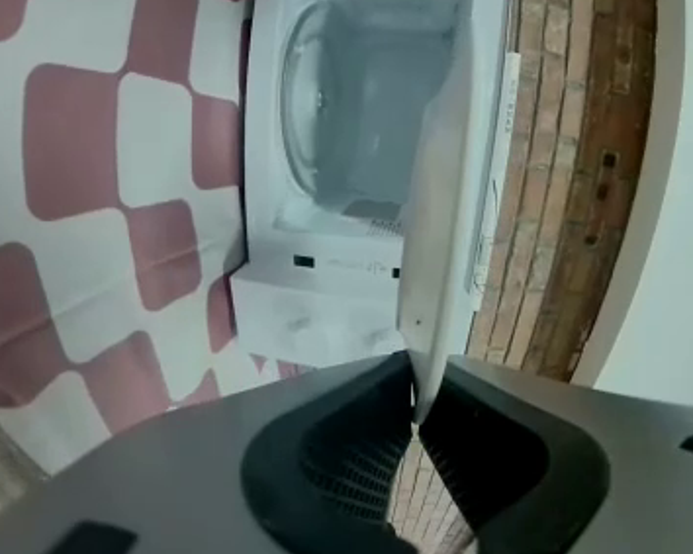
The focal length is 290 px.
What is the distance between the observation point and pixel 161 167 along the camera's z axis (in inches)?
7.94

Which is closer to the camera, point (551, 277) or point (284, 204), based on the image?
point (284, 204)

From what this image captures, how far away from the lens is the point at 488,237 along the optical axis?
25.9cm

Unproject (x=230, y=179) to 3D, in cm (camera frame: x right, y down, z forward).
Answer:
(-11.7, -9.1, 28.0)

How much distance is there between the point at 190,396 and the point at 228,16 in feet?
1.14

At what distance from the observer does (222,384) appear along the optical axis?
329 mm

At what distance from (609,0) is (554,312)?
0.76 metres

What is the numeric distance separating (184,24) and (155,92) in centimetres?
5.9

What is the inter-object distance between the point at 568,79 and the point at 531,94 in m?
0.09

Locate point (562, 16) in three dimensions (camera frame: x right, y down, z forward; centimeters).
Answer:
(42.2, -51.3, 34.2)

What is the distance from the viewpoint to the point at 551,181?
1.662ft

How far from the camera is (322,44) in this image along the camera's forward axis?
302mm

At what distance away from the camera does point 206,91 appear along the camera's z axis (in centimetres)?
21.5

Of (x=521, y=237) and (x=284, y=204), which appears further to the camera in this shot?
(x=521, y=237)

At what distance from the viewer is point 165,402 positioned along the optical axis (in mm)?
248

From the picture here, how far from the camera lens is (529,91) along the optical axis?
43.7 centimetres

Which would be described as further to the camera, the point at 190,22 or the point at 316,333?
the point at 316,333
